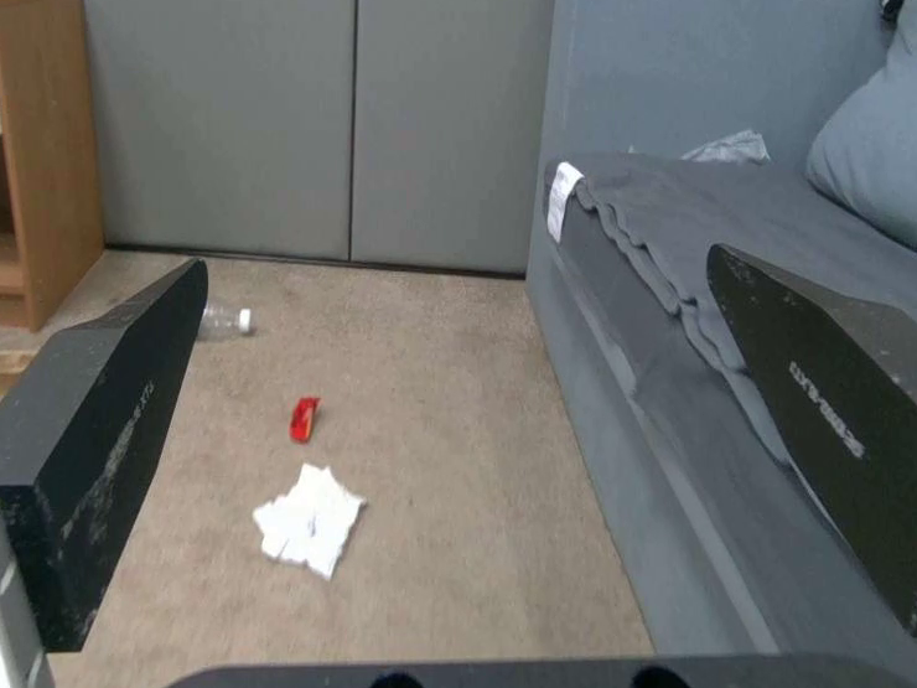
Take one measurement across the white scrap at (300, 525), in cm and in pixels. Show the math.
Actual span ≈ 13.0 cm
Opposite edges: (285, 561), (326, 467)
Apparent span = √((326 - 285)² + (561 - 467)²) = 103 px
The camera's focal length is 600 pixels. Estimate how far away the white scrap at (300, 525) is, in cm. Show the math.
Distance = focal length × actual span / apparent span = 600 × 13.0 / 103 = 75.7 cm
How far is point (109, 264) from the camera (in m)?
1.324
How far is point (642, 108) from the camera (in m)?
1.089
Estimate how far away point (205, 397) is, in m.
0.969
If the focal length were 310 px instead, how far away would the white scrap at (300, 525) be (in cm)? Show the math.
Distance = focal length × actual span / apparent span = 310 × 13.0 / 103 = 39.1 cm
